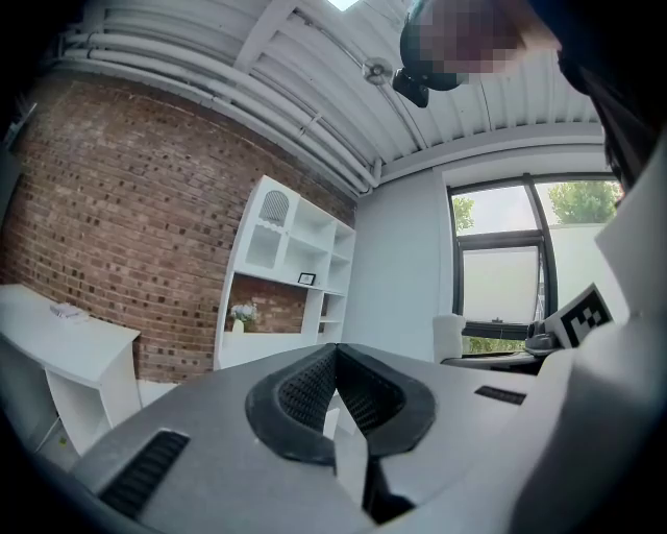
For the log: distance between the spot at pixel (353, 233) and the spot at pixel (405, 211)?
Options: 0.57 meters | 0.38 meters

0.57 meters

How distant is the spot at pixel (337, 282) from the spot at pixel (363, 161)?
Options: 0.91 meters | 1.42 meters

1.42 meters

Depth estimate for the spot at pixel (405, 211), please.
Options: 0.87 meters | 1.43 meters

1.43 meters

